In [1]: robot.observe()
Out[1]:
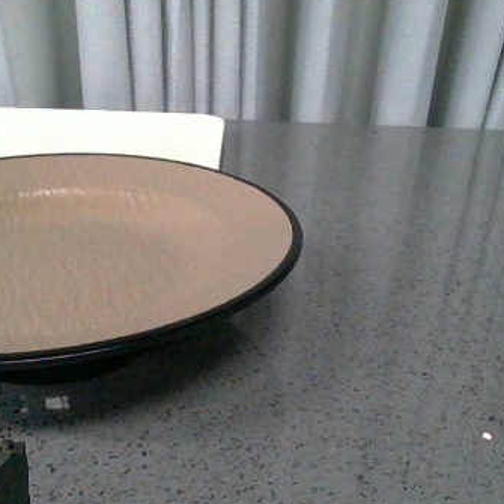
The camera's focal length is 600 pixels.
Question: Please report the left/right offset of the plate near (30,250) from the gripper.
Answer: 10.1 cm left

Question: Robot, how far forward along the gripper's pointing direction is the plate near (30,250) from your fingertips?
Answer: 20.9 cm

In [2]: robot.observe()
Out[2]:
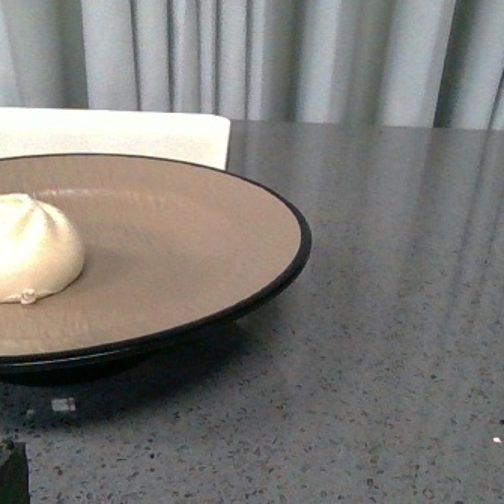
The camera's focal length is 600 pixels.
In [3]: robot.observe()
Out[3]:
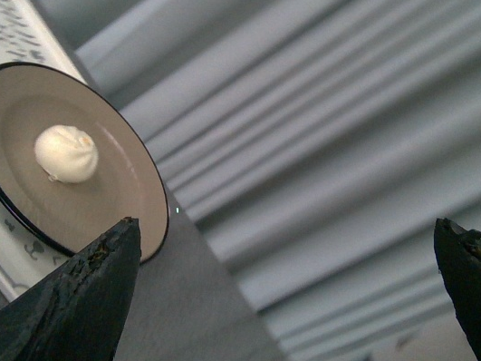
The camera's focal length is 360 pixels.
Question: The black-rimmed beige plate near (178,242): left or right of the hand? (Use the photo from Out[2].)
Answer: left

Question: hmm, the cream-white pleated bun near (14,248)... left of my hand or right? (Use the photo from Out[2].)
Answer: left

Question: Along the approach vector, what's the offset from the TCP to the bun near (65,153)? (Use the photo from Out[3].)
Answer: 19.6 cm

